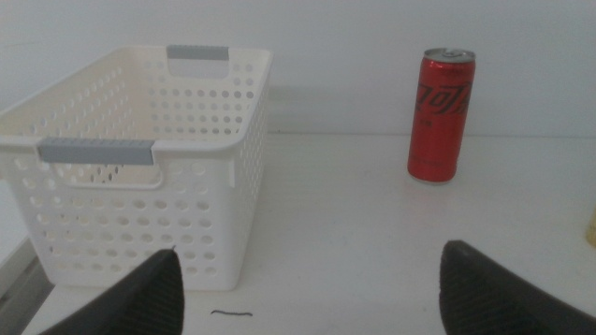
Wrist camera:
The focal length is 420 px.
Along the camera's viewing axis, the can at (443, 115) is 454 millimeters out.
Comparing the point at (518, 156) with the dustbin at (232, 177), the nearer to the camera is the dustbin at (232, 177).
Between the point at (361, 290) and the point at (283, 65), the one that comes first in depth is the point at (361, 290).
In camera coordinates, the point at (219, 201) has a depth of 300 millimeters.
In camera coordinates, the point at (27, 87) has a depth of 614 millimeters.
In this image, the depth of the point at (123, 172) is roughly 418 millimeters.
